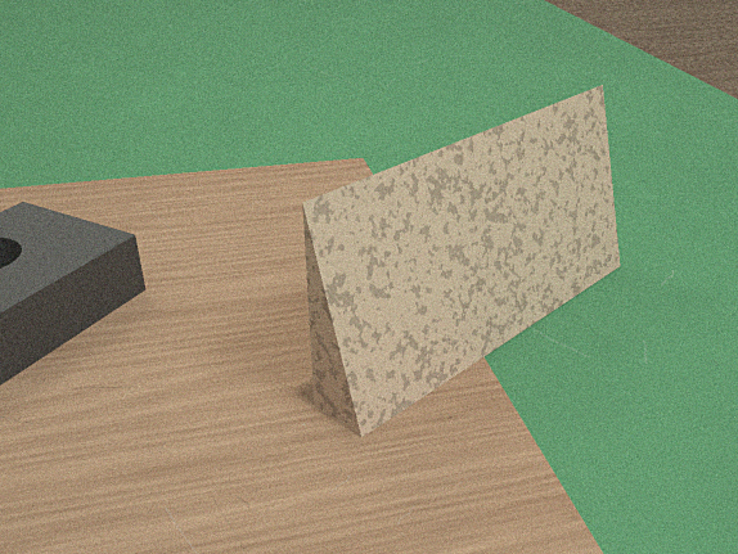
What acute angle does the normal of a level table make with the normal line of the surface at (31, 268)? 0 degrees.
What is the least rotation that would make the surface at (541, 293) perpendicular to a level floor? 17 degrees.
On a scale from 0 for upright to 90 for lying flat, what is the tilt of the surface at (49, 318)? 0 degrees.
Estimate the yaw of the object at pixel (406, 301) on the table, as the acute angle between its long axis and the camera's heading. 46 degrees.
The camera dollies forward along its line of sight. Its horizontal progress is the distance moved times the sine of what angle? 60 degrees.
